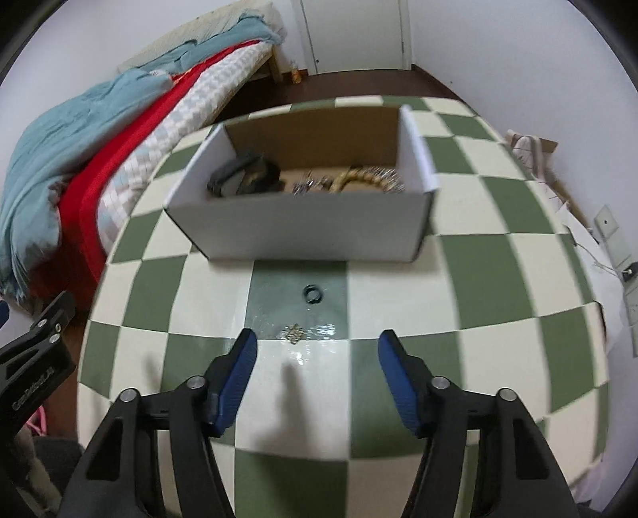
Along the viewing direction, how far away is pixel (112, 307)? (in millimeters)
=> 202 millimeters
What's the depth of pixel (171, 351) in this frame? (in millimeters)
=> 168 millimeters
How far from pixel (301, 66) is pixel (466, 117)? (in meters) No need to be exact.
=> 2.05 meters
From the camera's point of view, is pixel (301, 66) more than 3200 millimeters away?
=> no
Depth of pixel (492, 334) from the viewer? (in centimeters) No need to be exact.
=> 14 centimeters
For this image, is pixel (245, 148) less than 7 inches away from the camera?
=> no
